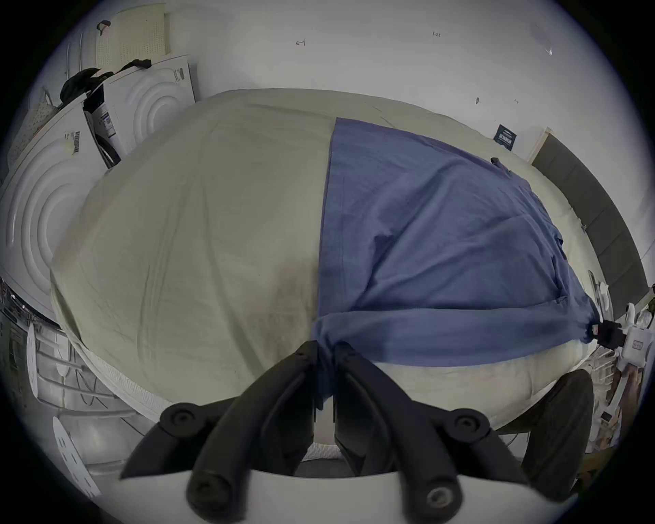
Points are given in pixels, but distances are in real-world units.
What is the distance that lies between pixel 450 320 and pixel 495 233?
0.18m

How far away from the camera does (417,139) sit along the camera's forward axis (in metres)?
0.34

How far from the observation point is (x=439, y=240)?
194mm

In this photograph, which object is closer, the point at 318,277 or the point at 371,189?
the point at 318,277

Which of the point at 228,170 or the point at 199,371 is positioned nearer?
the point at 199,371

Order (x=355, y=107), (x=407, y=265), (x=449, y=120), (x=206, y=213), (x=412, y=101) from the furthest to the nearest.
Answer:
1. (x=412, y=101)
2. (x=449, y=120)
3. (x=355, y=107)
4. (x=206, y=213)
5. (x=407, y=265)

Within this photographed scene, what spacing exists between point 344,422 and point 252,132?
0.45 metres

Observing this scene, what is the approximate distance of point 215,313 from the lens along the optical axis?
0.469 ft

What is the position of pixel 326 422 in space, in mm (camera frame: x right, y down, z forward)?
(-1, 115, 109)

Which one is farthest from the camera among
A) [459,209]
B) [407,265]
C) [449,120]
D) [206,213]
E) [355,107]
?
[449,120]

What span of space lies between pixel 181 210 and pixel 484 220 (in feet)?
1.40

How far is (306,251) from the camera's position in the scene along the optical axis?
0.18 m

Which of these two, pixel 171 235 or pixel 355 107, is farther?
pixel 355 107

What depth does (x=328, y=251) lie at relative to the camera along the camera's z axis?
0.593 feet

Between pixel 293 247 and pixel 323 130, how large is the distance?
29.1 cm

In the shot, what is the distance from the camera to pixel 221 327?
13.7cm

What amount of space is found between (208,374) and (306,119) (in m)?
0.48

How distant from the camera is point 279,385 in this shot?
0.07 metres

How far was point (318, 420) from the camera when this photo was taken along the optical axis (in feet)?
0.36

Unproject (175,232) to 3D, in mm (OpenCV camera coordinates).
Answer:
(-182, -37, 183)

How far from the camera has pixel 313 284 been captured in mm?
164

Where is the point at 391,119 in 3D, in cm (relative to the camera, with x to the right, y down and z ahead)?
(18.2, -40.9, 43.3)

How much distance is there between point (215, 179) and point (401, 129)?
432mm
